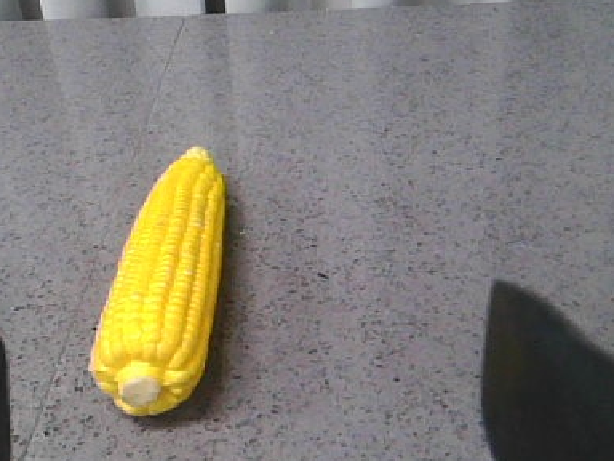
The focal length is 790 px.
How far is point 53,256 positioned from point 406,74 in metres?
0.30

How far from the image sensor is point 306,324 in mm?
384

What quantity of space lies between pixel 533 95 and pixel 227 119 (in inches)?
8.30

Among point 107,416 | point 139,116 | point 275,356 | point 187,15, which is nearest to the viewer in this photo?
point 107,416

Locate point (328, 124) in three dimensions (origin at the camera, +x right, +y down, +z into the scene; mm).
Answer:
(15, -72, 533)

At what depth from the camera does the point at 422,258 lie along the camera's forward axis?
419mm

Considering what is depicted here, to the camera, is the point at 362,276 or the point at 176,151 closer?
the point at 362,276

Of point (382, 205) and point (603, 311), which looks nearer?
point (603, 311)

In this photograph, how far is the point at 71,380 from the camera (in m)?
0.36

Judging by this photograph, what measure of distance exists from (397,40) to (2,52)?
0.33 metres

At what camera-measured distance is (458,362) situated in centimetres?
36.4

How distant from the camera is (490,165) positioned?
1.597 ft

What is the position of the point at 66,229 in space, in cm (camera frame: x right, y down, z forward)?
(-13.8, 0.0, 44.6)

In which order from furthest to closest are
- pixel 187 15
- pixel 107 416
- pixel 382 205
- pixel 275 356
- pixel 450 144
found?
pixel 187 15, pixel 450 144, pixel 382 205, pixel 275 356, pixel 107 416

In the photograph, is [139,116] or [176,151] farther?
[139,116]

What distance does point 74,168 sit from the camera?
1.628ft

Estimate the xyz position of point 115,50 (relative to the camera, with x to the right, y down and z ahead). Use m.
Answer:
(-0.160, -0.150, 0.640)

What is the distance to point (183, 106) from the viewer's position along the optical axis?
0.56 m

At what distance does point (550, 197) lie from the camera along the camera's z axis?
0.46 metres

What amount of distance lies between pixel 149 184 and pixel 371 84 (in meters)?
0.19

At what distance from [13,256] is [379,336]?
0.670 ft

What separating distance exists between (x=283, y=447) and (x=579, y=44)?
428 mm

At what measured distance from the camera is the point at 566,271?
41.1cm
